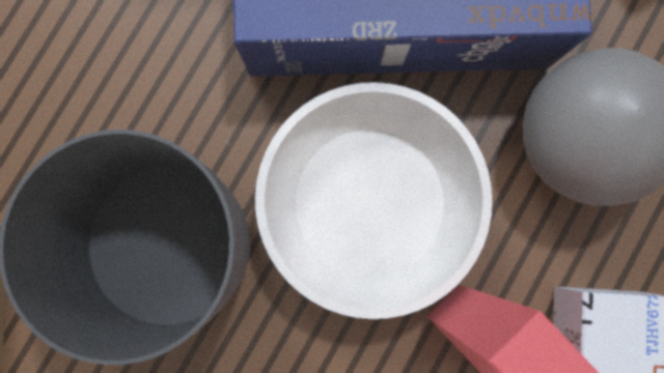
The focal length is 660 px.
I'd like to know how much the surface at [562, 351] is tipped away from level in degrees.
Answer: 0
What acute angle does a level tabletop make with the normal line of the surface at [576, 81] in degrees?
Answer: 40
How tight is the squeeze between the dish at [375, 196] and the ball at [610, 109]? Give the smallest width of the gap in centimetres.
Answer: 2.0
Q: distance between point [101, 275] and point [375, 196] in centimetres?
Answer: 13.2
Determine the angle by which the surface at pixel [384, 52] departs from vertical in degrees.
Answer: 0
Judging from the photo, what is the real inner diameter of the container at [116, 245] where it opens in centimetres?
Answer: 8.0
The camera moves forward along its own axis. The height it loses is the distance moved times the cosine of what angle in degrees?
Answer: 5
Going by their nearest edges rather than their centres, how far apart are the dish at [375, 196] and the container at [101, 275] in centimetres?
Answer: 0.6
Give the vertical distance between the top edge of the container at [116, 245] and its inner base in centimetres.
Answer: 7.4
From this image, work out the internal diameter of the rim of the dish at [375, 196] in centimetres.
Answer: 9.3
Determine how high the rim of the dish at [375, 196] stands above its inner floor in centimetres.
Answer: 2.8
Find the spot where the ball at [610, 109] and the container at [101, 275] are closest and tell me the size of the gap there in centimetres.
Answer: 12.5
